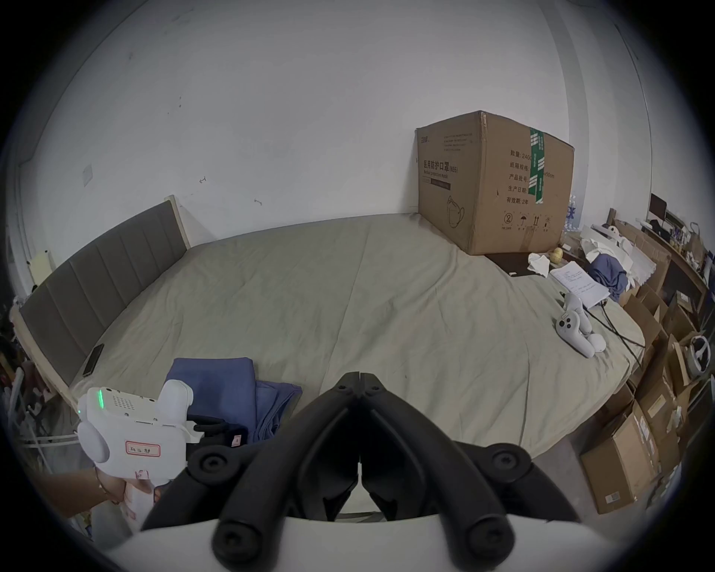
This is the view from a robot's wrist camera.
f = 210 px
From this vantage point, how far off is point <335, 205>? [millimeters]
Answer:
About 1143 mm from the camera.
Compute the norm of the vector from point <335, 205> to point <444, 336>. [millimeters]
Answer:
They're about 985 mm apart.
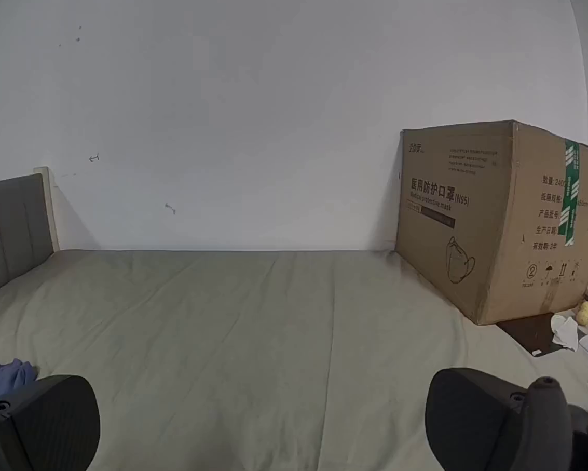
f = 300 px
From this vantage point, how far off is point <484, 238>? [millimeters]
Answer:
About 650 mm from the camera.
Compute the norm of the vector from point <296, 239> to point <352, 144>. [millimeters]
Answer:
They're about 438 mm apart.
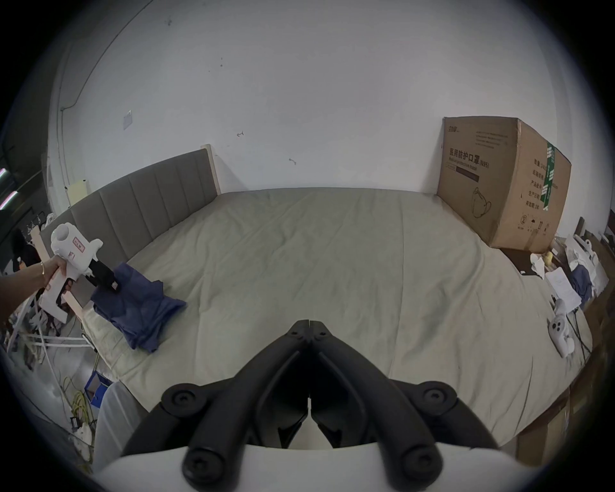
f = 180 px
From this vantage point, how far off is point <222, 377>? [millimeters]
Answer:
About 232 mm from the camera.
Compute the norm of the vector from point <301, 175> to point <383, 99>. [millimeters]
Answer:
They're about 686 mm apart.
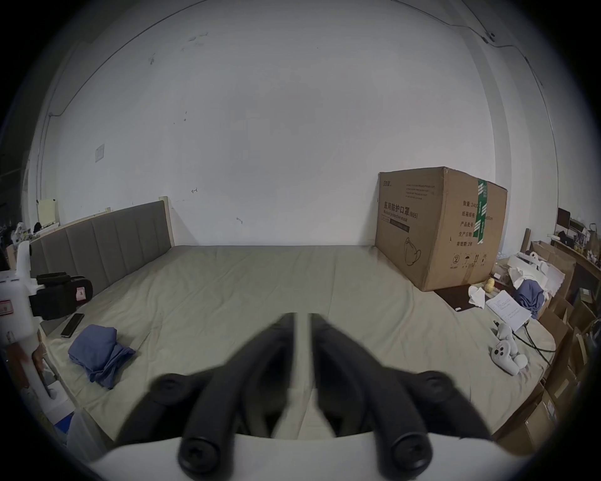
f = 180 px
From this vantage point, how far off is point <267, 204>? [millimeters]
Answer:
About 1118 mm from the camera.
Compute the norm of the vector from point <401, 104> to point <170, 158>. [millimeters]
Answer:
They're about 1698 mm apart.
